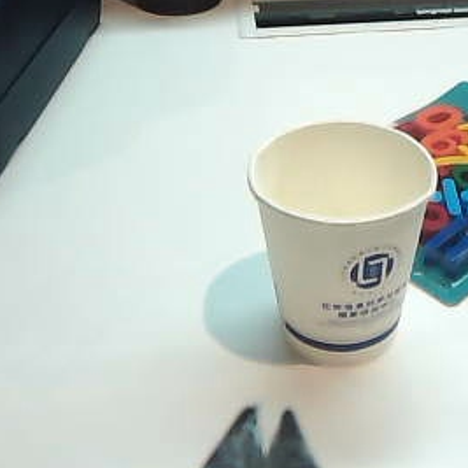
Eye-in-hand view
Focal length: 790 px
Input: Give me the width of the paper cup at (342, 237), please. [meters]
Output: 0.063
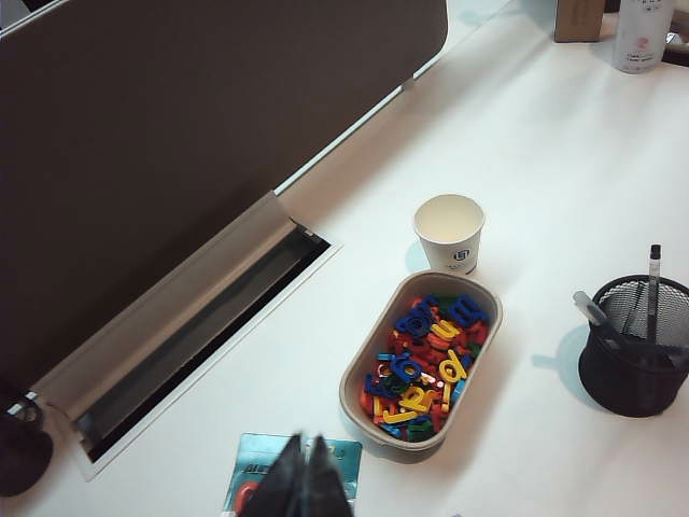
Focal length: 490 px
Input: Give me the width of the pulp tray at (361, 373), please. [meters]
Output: 0.107
